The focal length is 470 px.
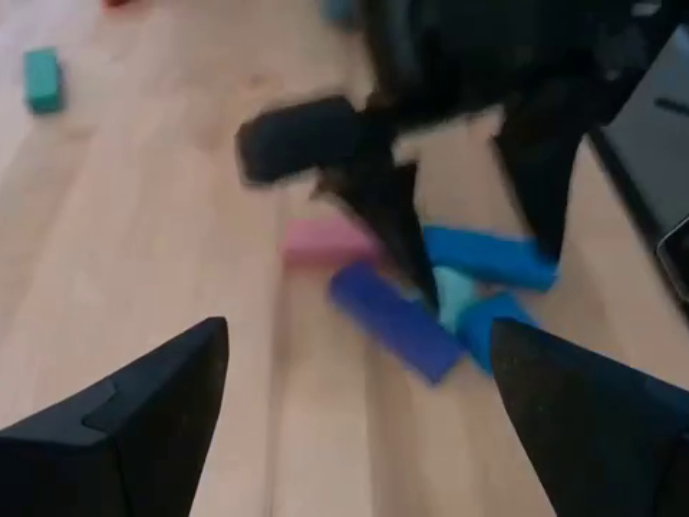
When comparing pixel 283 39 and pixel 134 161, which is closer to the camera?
pixel 134 161

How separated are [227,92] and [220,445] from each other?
0.925ft

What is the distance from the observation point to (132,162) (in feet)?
1.043

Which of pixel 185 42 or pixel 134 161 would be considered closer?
pixel 134 161

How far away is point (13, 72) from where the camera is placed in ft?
1.216

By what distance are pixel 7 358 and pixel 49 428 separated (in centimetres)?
21.5

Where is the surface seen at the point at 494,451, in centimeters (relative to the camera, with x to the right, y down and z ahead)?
(7.0, 9.1, 22.2)

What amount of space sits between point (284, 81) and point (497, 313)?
267 mm

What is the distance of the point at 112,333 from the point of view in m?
0.238

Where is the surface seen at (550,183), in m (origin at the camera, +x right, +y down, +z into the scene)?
(0.096, -0.035, 0.225)

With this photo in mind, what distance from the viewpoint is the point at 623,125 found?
390mm

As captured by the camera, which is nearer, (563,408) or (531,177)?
(563,408)

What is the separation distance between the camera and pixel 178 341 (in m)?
0.089

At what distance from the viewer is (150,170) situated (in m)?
0.315

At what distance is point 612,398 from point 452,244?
210 millimetres

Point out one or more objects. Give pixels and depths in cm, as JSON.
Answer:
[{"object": "purple-blue bar", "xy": [395, 322], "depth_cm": 24.3}, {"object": "pink block", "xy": [323, 240], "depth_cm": 27.6}, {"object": "bright blue bar", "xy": [490, 259], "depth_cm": 27.2}]

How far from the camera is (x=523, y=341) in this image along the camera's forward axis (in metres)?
0.092

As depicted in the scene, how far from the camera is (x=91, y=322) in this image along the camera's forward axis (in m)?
0.240
